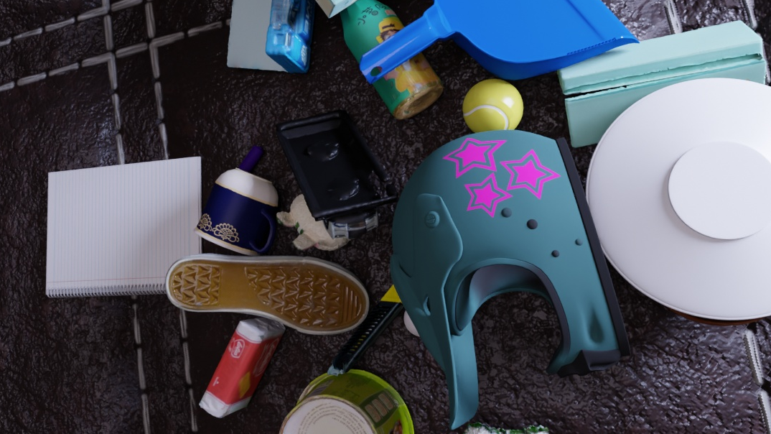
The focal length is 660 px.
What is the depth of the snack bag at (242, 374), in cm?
78.4
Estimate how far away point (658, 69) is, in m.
0.65
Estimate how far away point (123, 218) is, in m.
0.89
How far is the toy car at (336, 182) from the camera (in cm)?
74.2
